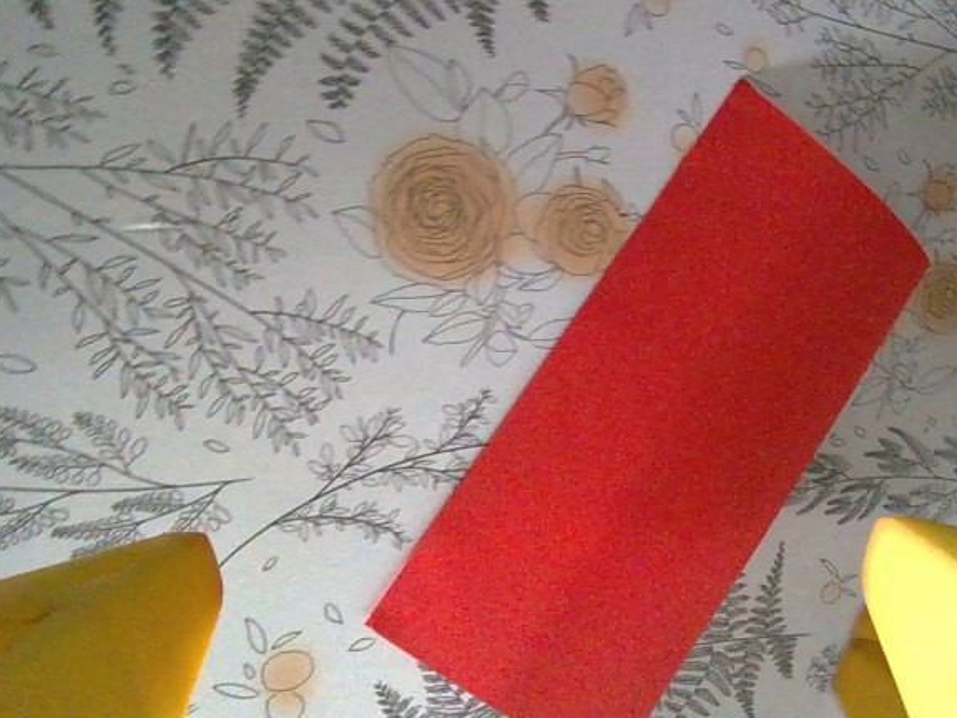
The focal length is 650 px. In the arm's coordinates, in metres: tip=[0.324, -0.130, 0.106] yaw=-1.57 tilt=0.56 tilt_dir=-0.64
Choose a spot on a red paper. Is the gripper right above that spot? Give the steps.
Red paper: at (564, 584)
Spot straight below the gripper: (423, 442)
Gap right in the picture ≈ 0.041 m
Gap up in the picture ≈ -0.046 m
Picture right, in the arm's axes = (cos(yaw), sin(yaw)) = (cos(-1.57), sin(-1.57)) = (0.001, -1.000)
Picture up, in the arm's axes = (-sin(yaw), cos(yaw)) = (1.000, 0.001)
Move = gap right * picture right + gap up * picture up = 0.041 * (0.001, -1.000) + (-0.046) * (1.000, 0.001) = (-0.046, -0.041) m
Goal = tip + move = (0.324, -0.130) + (-0.046, -0.041) = (0.278, -0.171) m
Length of the move = sqrt((-0.046)^2 + (-0.041)^2) = 0.062 m
Lined up (within 0.02 m)? 0.062 >= 0.02, so no
